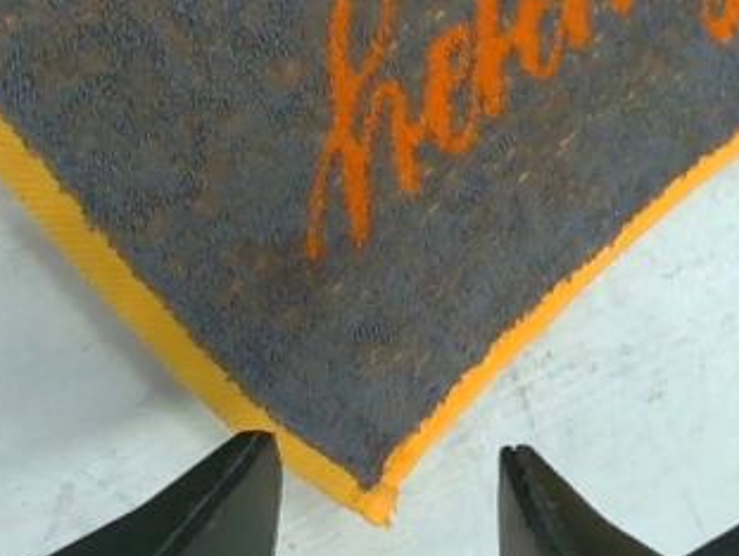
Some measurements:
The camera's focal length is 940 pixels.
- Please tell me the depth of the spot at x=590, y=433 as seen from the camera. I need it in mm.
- Seen from the camera, the spot at x=590, y=433 lies at a depth of 255 millimeters.
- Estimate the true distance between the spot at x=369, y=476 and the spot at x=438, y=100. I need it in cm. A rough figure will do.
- The vector from the spot at x=369, y=476 to the spot at x=438, y=100 has a length of 9 centimeters.
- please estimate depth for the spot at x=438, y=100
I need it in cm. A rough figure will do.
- In this image, the depth of the spot at x=438, y=100 is roughly 21 centimeters.
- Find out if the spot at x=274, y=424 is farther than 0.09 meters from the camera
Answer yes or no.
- yes
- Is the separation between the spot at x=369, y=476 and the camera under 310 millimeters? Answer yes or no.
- yes
